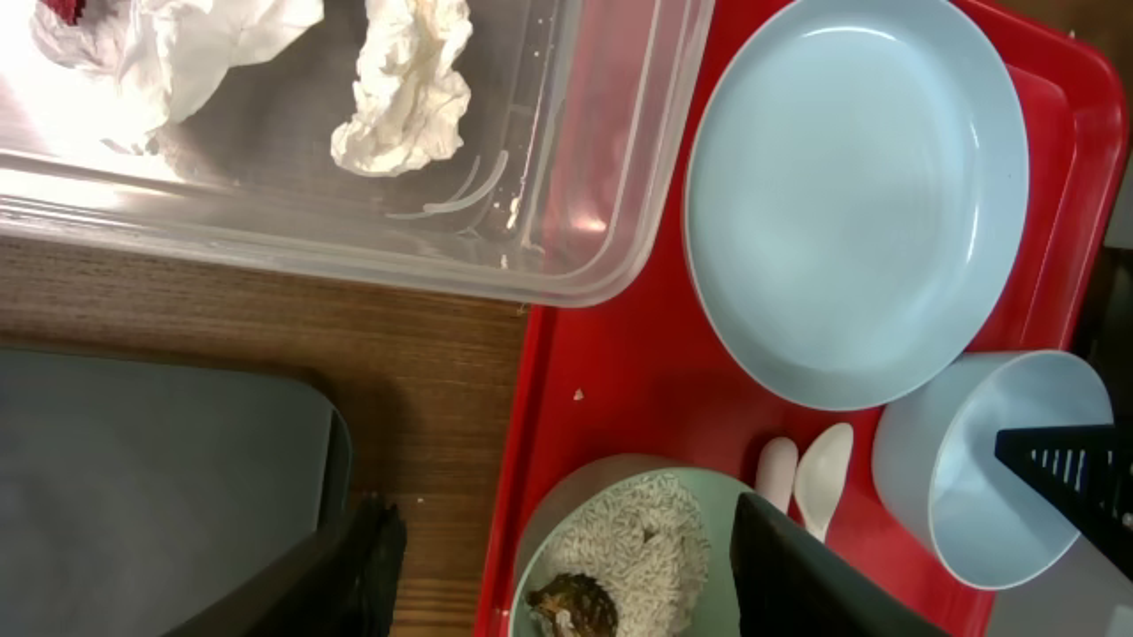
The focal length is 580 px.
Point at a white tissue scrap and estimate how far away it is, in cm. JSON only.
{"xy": [399, 133], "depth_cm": 18.9}
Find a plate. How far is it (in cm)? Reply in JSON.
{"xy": [855, 188], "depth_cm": 26.5}
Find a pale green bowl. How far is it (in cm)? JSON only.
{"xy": [717, 489], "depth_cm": 23.8}
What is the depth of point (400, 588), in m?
0.240
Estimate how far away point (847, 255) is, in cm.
27.1
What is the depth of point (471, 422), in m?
0.237
